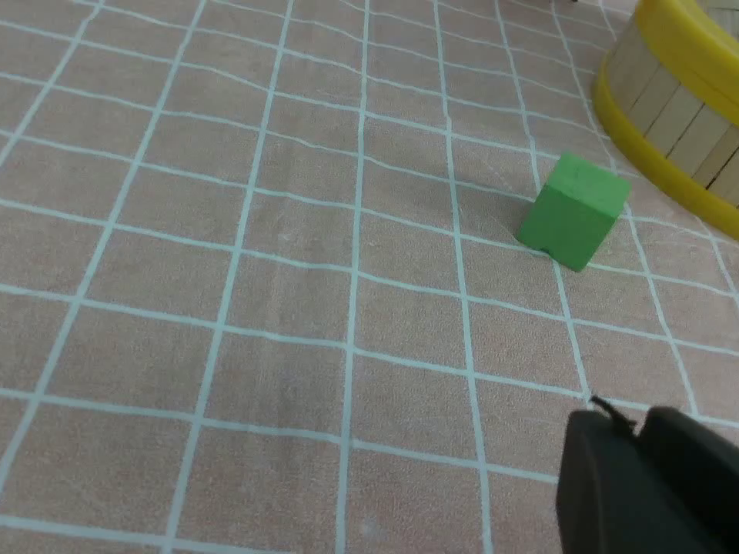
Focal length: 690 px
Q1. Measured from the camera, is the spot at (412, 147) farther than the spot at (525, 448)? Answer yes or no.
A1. yes

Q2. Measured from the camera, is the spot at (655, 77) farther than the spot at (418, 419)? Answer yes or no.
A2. yes

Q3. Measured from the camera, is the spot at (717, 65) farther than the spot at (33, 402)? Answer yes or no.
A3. yes

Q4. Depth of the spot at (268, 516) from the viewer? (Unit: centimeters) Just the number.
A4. 20.6

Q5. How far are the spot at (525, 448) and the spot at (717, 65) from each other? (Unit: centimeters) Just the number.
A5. 23.4

